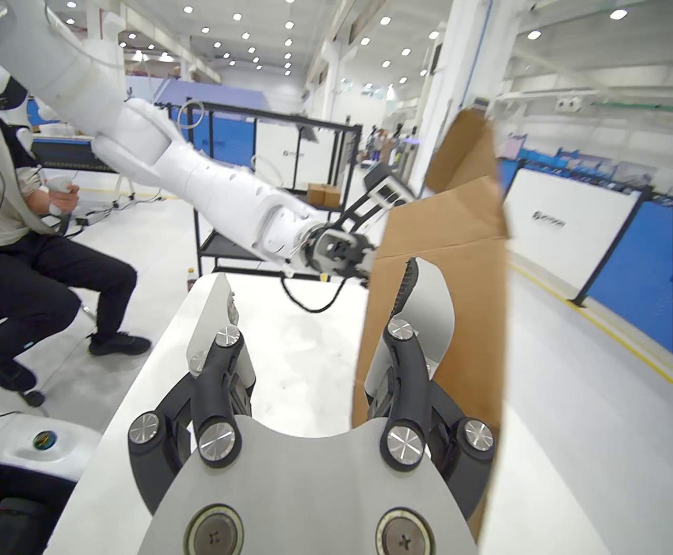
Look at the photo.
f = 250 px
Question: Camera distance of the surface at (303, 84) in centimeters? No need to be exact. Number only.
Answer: 518

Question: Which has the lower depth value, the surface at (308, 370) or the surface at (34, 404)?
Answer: surface at (308, 370)

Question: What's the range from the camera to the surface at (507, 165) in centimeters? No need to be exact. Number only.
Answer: 271

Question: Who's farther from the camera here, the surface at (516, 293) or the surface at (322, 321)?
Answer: surface at (516, 293)

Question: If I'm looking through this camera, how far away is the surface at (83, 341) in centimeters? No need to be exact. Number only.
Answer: 106

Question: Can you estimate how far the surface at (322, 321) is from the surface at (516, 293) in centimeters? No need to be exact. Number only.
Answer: 242

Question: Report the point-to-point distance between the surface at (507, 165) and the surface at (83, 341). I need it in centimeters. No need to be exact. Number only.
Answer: 382

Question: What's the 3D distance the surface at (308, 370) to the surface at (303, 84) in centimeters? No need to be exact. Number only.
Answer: 625

